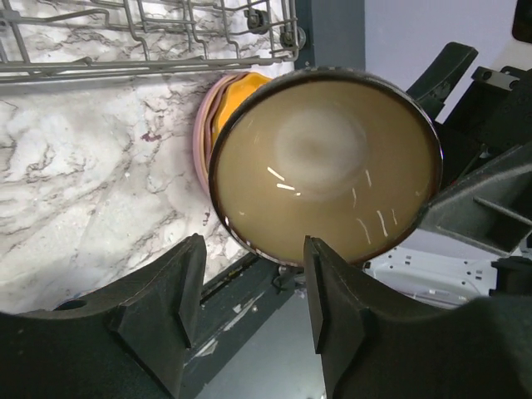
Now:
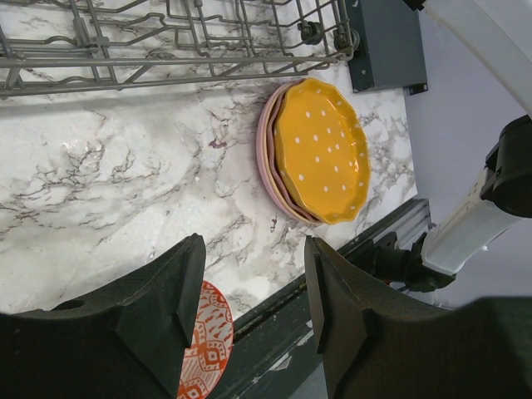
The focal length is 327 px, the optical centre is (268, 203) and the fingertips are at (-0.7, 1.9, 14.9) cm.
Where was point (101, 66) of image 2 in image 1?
[11, 48]
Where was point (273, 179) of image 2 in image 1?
[209, 177]
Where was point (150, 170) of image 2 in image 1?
[72, 167]
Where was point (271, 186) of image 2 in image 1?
[206, 181]
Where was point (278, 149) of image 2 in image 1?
[215, 146]
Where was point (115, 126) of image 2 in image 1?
[29, 118]
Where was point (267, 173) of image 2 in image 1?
[202, 168]
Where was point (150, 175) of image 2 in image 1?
[73, 173]
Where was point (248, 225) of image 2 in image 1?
[180, 220]
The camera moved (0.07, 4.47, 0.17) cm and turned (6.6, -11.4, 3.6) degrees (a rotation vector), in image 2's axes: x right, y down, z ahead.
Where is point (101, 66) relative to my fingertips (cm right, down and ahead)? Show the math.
Match in image 1: (11, 48)
Lens distortion: small
Without the rotation = (11, 48) rotated by (-6.6, 11.4, -3.6) degrees = (104, 119)
Parallax in y = 119 - 66 = 53 px
Pixels from centre = 119 - 203 = -84 px
Depth = (focal length × move down - pixels from centre × move ahead) / parallax = (327 × 4.47 - (-84) × 0.17) / 53 = (1461.69 - (-14.28)) / 53 = 1475.97 / 53 = 27.8 cm
Right of the camera ≈ -14.4 cm
Down from the camera ≈ -11.8 cm
From the fingertips = (right, down, depth) - fingertips = (-14.4, -11.8, 27.8) - (-0.7, 1.9, 14.9) = (-13.7, -13.7, 12.9) cm
Is that point where the fingertips would close? no
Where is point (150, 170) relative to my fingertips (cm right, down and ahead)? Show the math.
Match in image 1: (72, 167)
Lens distortion: small
Without the rotation = (72, 167) rotated by (-6.6, 11.4, -3.6) degrees = (152, 216)
Parallax in y = 216 - 170 = 46 px
Pixels from centre = 216 - 203 = 13 px
Depth = (focal length × move down - pixels from centre × move ahead) / parallax = (327 × 4.47 - 13 × 0.17) / 46 = (1461.69 - 2.21) / 46 = 1459.48 / 46 = 31.7 cm
Right of the camera ≈ -11.6 cm
Down from the camera ≈ -3.2 cm
From the fingertips = (right, down, depth) - fingertips = (-11.6, -3.2, 31.7) - (-0.7, 1.9, 14.9) = (-10.9, -5.1, 16.8) cm
Is that point where the fingertips would close? no
